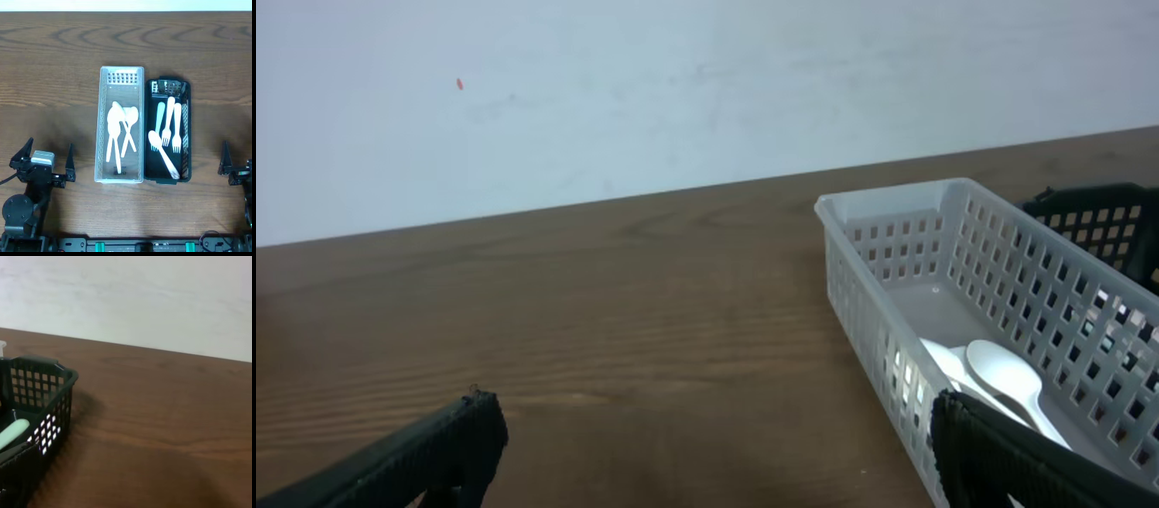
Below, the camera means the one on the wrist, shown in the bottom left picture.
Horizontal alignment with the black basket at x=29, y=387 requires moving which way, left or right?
left
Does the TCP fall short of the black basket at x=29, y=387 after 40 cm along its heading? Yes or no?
No
